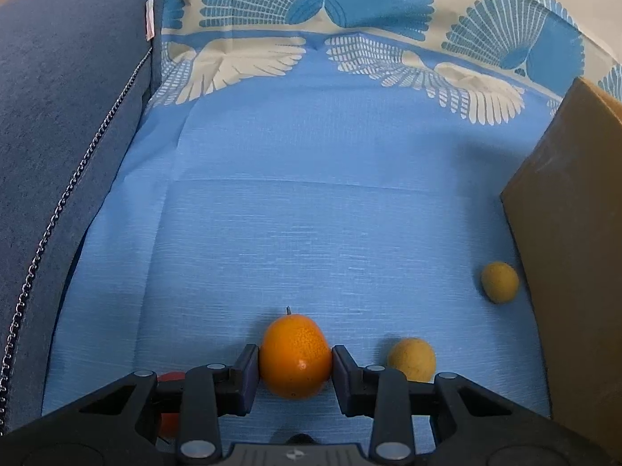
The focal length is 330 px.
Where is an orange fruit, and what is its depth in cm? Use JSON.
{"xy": [295, 353], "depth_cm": 13.6}
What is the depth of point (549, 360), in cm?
17.4
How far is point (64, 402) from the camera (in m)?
0.153
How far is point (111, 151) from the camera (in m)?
0.231
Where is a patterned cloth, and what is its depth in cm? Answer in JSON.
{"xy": [332, 136], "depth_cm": 25.5}
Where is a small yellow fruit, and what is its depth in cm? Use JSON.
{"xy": [498, 279], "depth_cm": 19.5}
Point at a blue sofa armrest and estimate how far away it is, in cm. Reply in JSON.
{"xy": [84, 39], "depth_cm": 16.5}
